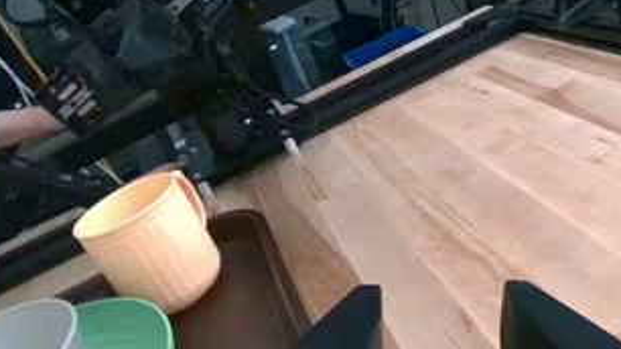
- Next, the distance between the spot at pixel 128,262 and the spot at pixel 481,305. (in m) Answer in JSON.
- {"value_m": 0.263}
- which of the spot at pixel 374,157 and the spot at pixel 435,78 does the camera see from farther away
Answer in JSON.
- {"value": "spot at pixel 435,78"}
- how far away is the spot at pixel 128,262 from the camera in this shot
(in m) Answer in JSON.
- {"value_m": 0.500}
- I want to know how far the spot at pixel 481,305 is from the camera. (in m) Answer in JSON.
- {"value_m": 0.380}
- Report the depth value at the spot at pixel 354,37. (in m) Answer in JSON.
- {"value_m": 3.560}
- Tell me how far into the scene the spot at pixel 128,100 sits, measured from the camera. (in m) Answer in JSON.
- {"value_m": 0.570}
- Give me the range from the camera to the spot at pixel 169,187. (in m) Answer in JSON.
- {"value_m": 0.509}
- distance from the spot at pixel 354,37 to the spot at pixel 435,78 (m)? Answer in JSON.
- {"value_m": 2.851}
